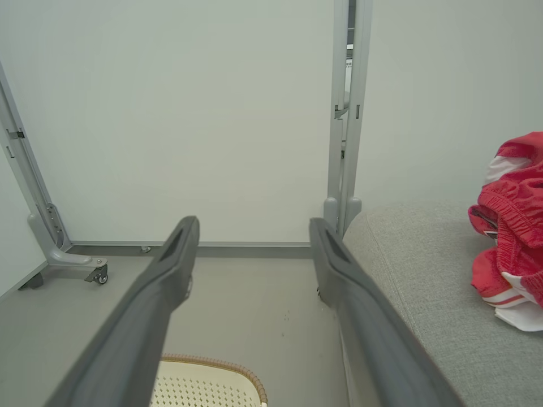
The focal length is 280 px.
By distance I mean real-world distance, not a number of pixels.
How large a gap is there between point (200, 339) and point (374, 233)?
19.37 inches

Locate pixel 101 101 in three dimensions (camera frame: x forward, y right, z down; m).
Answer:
(0.754, -0.493, -0.297)

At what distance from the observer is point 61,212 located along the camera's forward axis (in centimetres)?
92.0

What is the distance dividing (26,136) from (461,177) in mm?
1315

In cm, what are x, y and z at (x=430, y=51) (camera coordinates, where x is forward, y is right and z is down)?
(67.9, 37.4, -36.0)

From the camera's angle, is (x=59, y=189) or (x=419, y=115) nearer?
(x=419, y=115)

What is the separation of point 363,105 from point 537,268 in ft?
1.803

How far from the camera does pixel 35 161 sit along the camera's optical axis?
0.838 m

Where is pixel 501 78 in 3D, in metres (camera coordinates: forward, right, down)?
(0.695, 0.549, -0.299)

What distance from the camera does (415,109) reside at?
0.735m

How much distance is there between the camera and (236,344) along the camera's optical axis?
2.172 ft

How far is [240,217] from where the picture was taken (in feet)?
2.929

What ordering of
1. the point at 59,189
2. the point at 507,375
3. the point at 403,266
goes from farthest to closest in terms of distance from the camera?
the point at 59,189 > the point at 403,266 > the point at 507,375

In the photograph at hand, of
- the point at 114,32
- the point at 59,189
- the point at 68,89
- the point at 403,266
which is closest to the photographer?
the point at 403,266

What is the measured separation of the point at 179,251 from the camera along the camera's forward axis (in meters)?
0.090

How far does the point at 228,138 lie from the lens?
2.588ft

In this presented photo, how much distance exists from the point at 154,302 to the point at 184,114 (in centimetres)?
77.6

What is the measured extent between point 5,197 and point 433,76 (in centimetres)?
119.4

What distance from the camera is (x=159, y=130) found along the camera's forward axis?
0.785 metres

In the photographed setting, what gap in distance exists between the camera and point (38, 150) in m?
0.824

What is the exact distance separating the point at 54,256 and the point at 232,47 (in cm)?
85.5

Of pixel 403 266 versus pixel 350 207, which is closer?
pixel 403 266

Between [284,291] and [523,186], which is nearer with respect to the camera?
[523,186]
